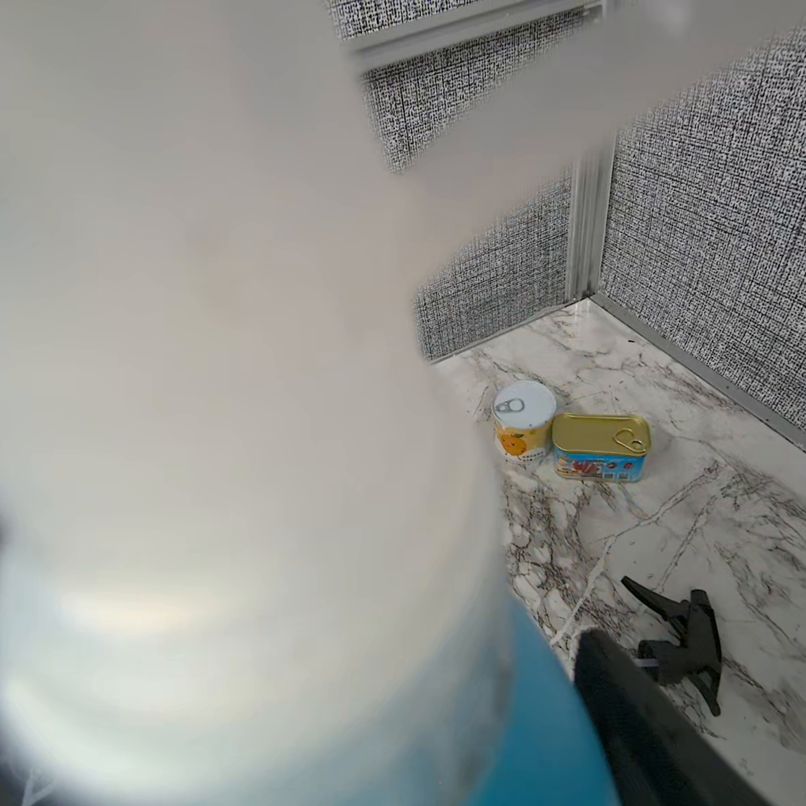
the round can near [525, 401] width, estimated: 6.3 centimetres
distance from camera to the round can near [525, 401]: 55.9 centimetres
